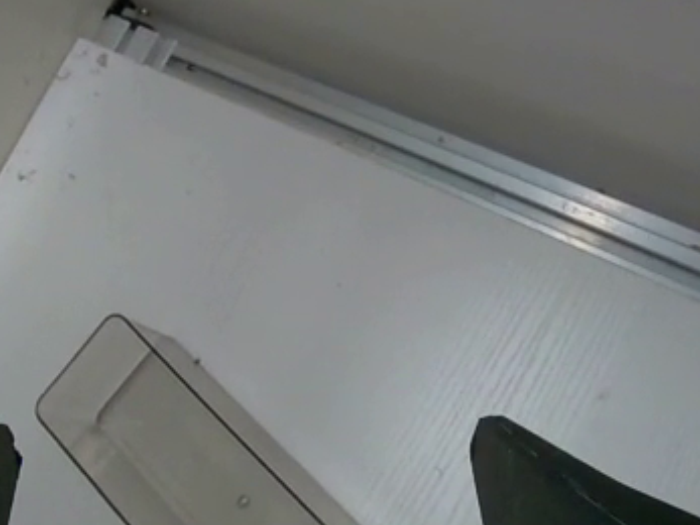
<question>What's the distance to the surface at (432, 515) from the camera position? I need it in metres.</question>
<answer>Around 0.42 metres.</answer>
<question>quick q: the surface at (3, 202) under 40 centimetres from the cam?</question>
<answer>no</answer>
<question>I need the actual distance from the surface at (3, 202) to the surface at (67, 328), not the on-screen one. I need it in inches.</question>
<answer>Estimated: 5 inches.</answer>
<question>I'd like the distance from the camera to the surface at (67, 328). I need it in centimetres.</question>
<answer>The camera is 51 centimetres from the surface at (67, 328).</answer>
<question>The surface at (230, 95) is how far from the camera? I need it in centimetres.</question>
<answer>54 centimetres.</answer>
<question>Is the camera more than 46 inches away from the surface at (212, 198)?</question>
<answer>no</answer>
